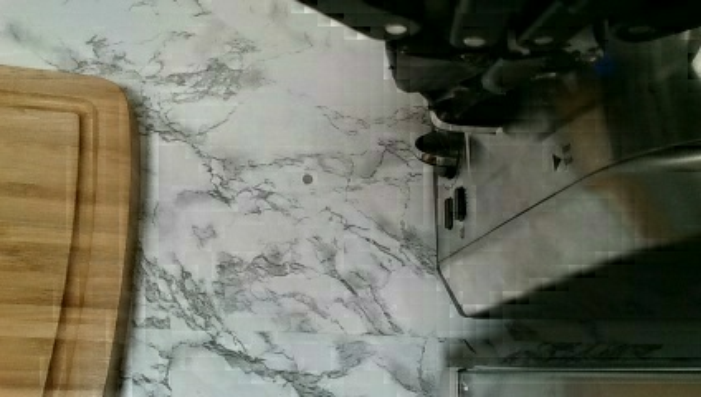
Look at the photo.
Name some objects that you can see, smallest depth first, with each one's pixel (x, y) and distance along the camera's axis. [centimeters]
silver metal appliance: [586, 204]; 15.1 cm
wooden cutting board: [68, 143]; 26.4 cm

